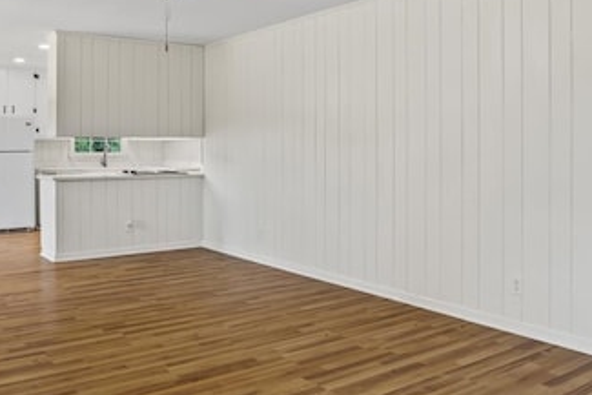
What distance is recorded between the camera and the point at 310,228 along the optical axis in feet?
18.9

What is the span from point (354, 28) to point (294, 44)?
32.8 inches

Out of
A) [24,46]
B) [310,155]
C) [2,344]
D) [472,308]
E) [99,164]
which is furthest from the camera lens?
[99,164]

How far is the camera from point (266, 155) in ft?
20.5

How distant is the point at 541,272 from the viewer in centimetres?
402

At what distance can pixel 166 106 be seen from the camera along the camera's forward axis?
22.3 ft

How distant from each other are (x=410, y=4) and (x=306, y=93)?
4.64 feet

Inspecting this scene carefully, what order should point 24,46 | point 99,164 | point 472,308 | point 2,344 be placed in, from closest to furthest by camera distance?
point 2,344 < point 472,308 < point 24,46 < point 99,164

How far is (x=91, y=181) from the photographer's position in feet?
20.7

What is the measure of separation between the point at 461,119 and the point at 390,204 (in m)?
0.95

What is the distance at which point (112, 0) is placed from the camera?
4.68 m

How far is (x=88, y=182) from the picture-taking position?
6.30 metres

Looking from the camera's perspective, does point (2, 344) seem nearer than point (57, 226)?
Yes

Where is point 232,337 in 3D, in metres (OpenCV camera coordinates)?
(-0.43, 0.91, 3.89)

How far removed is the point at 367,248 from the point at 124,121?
3.12 m

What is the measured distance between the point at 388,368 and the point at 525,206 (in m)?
1.47

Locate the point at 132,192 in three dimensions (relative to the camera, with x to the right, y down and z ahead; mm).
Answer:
(-1908, -67, 6637)

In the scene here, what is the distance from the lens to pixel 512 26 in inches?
159

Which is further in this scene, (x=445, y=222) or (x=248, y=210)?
(x=248, y=210)

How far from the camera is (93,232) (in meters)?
6.37

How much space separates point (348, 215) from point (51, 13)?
3280 mm

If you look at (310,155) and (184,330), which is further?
(310,155)

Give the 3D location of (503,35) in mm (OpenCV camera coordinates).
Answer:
(1381, -1103, 4089)
